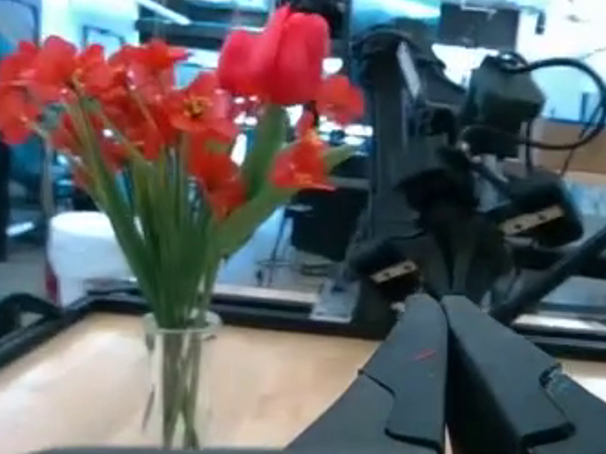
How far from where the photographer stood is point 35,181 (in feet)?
15.102

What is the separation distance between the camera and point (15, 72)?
30.6 centimetres

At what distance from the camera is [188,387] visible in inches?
14.33

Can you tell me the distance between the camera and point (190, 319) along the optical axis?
14.09 inches

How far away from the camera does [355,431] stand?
0.061 m

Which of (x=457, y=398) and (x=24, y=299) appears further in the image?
(x=24, y=299)

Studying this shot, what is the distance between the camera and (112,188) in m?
0.329

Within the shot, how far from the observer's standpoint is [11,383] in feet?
1.944

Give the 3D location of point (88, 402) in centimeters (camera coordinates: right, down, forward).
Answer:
(-19.2, 16.0, 56.5)

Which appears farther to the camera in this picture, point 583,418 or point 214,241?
point 214,241

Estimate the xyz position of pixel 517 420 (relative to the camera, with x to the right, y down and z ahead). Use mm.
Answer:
(23, 21, 61)

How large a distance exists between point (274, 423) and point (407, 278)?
0.181 metres

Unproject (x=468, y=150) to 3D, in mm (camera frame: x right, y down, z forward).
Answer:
(137, -64, 477)

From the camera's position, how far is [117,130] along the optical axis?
309 millimetres

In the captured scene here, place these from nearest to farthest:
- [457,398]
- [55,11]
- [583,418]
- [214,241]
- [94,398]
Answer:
[583,418], [457,398], [214,241], [94,398], [55,11]

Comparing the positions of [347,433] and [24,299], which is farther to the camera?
[24,299]

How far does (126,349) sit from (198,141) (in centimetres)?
45.3

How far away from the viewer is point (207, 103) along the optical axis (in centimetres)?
27.8

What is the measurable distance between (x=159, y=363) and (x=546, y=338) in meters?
0.558

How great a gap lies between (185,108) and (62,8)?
5.257m

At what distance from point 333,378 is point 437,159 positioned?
301 mm

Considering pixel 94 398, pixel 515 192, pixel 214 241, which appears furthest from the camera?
pixel 94 398

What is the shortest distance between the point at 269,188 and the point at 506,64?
11.28 inches
